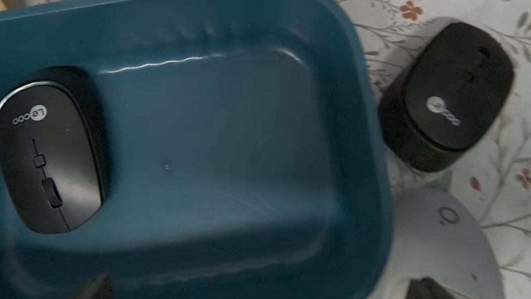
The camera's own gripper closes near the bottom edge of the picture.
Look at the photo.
Along the direction of approach, how far does the scroll wheel located at column 50, row 188 lie ahead of the tips?
A: 9.4 cm
B: 18.9 cm
A
sideways move needed to align with the black mouse located at column 50, row 119?
A: right by 13.0 cm
B: left by 13.0 cm
B
Compute the lateral displacement of the scroll wheel located at column 50, row 188 from the center of the fingertips.
A: right by 12.8 cm
B: left by 12.8 cm
B
How far does the hand need to go straight ahead to be even with the black mouse located at column 50, row 119?
A: 1.2 cm
B: 2.5 cm
C: 5.3 cm
D: 11.3 cm
D
